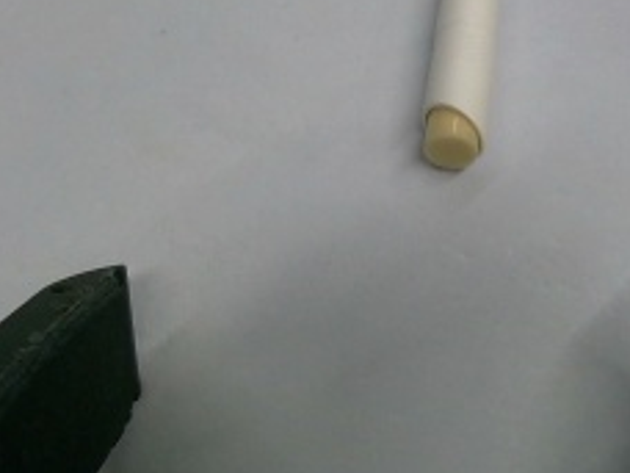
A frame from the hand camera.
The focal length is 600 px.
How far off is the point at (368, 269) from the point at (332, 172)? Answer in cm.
About 2.2 cm
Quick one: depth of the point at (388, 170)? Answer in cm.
About 12.2 cm
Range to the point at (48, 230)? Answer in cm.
About 11.8 cm
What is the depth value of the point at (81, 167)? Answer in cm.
About 12.5 cm
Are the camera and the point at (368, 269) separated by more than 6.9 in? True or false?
False
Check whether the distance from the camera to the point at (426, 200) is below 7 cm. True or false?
False
